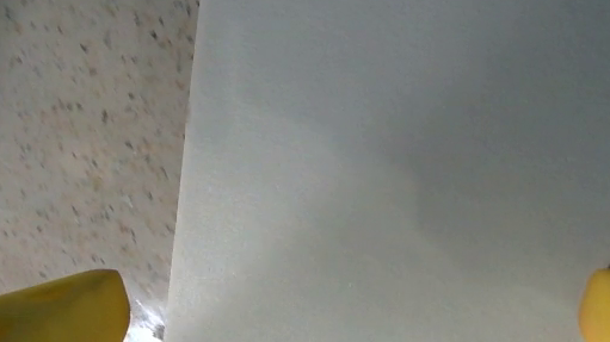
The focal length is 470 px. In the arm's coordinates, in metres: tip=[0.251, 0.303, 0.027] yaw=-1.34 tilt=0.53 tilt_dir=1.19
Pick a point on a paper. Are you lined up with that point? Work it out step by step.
Paper: pixel (443, 67)
Spot straight below the gripper: (391, 254)
Offset right in the picture ≈ 0.011 m
Offset up in the picture ≈ 0.045 m
Picture right, in the arm's axes = (cos(yaw), sin(yaw)) = (cos(-1.34), sin(-1.34)) = (0.229, -0.973)
Picture up, in the arm's axes = (-sin(yaw), cos(yaw)) = (0.973, 0.229)
Move = offset right * picture right + offset up * picture up = 0.011 * (0.229, -0.973) + 0.045 * (0.973, 0.229) = (0.046, 0.000) m
Target = tip + move = (0.251, 0.303) + (0.046, 0.000) = (0.297, 0.303) m
Distance to move = sqrt(0.046^2 + 0.000^2) = 0.046 m
Lined up (within 0.02 m)? 0.046 >= 0.02, so no
